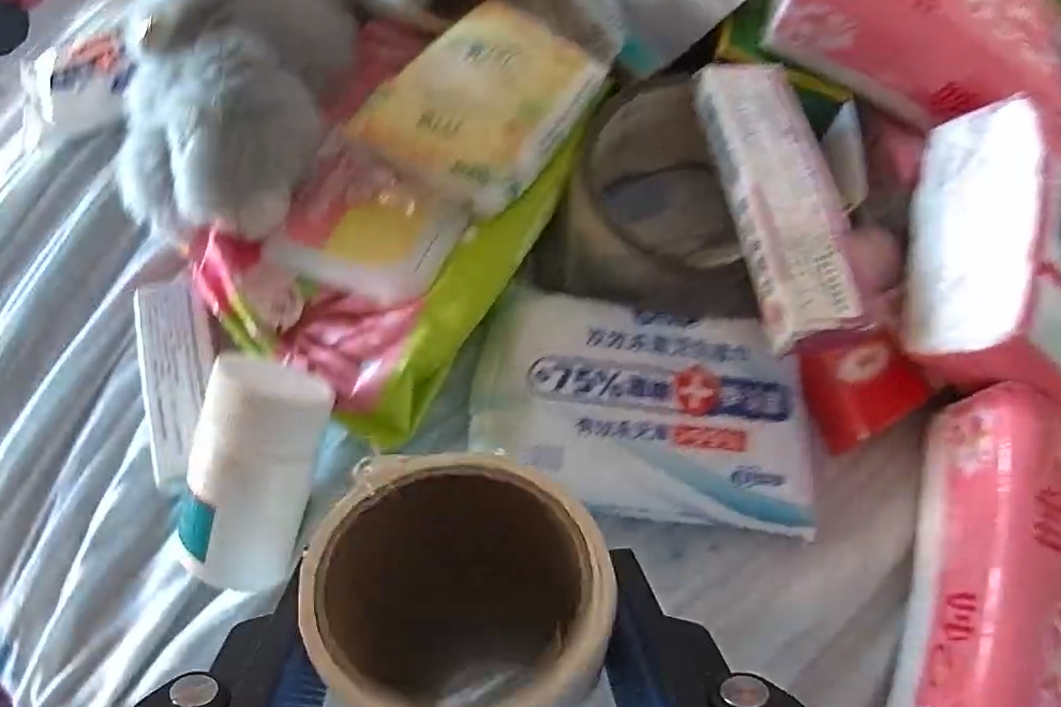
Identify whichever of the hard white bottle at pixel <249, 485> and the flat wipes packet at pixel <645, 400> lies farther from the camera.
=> The flat wipes packet.
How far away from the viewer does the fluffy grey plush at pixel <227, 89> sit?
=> 17.7 centimetres.
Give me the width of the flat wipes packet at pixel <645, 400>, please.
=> 6.0 centimetres.
